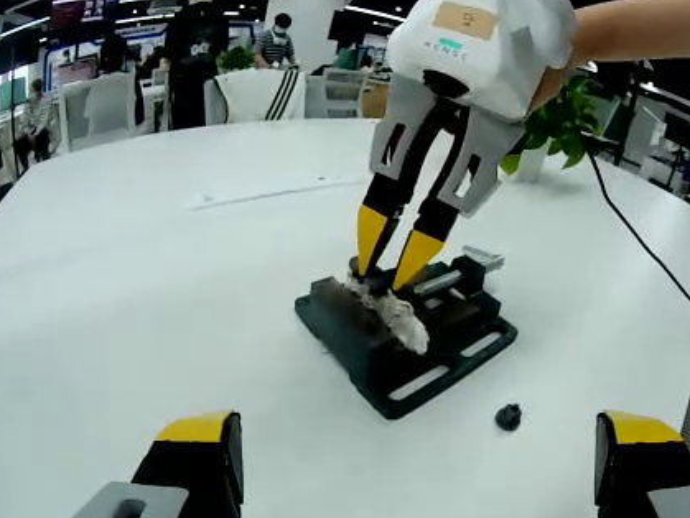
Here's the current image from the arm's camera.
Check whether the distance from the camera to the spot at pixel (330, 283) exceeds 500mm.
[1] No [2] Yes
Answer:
1
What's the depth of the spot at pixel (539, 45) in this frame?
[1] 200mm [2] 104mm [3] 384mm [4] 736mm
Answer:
2
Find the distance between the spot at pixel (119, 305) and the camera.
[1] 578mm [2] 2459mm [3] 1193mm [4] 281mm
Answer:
4
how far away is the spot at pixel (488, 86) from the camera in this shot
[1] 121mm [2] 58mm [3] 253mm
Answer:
1
